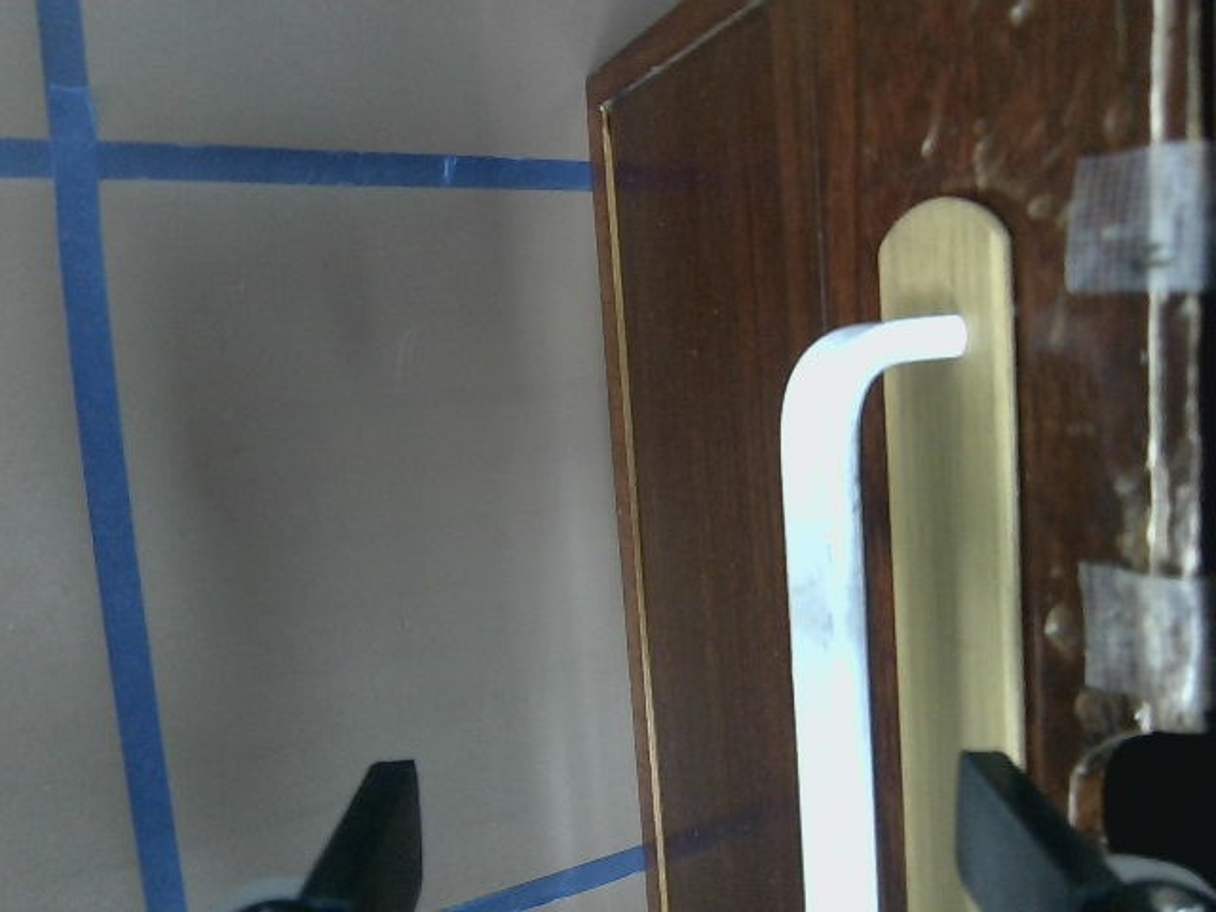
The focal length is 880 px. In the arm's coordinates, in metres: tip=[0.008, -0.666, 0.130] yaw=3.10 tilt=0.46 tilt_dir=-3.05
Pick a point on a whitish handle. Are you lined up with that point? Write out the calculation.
Whitish handle: at (831, 627)
Spot straight below the gripper: (466, 621)
Offset right in the image: about 0.018 m
Offset up in the image: about 0.030 m
Image right, in the arm's axes = (cos(yaw), sin(yaw)) = (cos(3.10), sin(3.10)) = (-0.999, 0.042)
Image up, in the arm's axes = (-sin(yaw), cos(yaw)) = (-0.042, -0.999)
Move = offset right * image right + offset up * image up = 0.018 * (-0.999, 0.042) + 0.030 * (-0.042, -0.999) = (-0.019, -0.029) m
New position = tip + move = (0.008, -0.666) + (-0.019, -0.029) = (-0.011, -0.695) m
Length of the move = sqrt((-0.019)^2 + (-0.029)^2) = 0.035 m
Lined up (within 0.02 m)? 0.035 >= 0.02, so no
